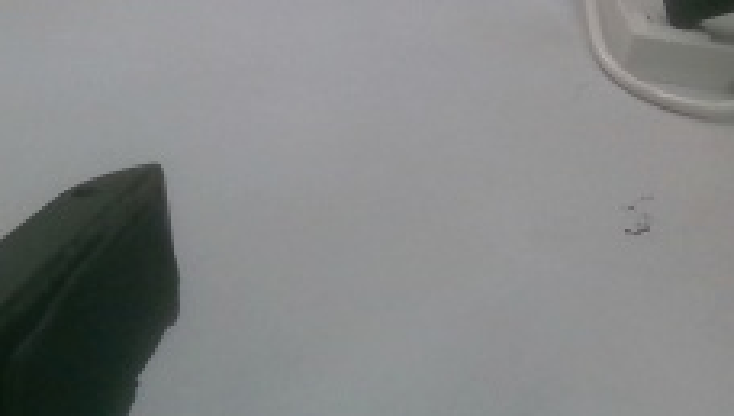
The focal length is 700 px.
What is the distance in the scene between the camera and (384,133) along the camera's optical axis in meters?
0.290

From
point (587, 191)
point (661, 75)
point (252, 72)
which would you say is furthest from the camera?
point (661, 75)

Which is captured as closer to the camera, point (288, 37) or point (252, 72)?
point (252, 72)

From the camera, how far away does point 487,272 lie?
226mm

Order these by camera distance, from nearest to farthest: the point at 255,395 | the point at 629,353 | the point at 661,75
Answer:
the point at 255,395 < the point at 629,353 < the point at 661,75

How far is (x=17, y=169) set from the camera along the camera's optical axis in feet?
0.812

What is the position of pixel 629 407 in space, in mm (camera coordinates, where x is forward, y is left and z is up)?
(187, -71, -53)

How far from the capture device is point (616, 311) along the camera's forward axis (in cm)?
21.6

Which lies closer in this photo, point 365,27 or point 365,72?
point 365,72

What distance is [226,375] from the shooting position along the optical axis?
0.186 meters

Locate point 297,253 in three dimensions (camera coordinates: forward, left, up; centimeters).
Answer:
(22.6, 2.1, -1.4)

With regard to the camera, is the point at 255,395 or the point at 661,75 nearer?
the point at 255,395

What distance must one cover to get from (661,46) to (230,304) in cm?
26.3

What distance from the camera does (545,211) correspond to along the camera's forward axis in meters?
0.256

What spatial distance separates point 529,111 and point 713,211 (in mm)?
93

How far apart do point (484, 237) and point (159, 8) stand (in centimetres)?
22.8

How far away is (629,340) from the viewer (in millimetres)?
207

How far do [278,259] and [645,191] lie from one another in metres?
0.149

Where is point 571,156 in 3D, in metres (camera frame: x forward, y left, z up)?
(0.289, -0.086, 0.022)

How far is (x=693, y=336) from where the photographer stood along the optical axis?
0.690 feet

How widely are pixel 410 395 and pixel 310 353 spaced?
0.096 ft

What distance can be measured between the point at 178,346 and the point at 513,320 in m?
0.095

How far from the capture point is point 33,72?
0.302 m
